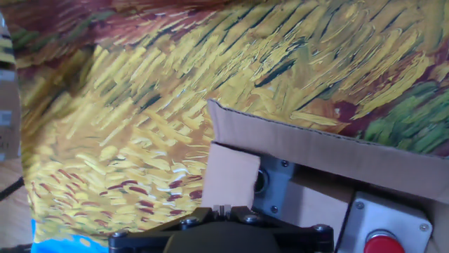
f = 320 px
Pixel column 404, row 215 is 7.7 cm above the tabletop.
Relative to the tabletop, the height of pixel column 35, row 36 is 8.2 cm.
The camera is 42.1 cm above the tabletop.
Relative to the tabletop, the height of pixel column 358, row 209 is 7.8 cm.
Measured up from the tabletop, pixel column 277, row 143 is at 16.4 cm.
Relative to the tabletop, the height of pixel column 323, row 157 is 15.9 cm.
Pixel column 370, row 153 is 16.9 cm above the tabletop.
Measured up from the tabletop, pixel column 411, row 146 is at 0.0 cm.
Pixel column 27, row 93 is 7.1 cm above the tabletop.
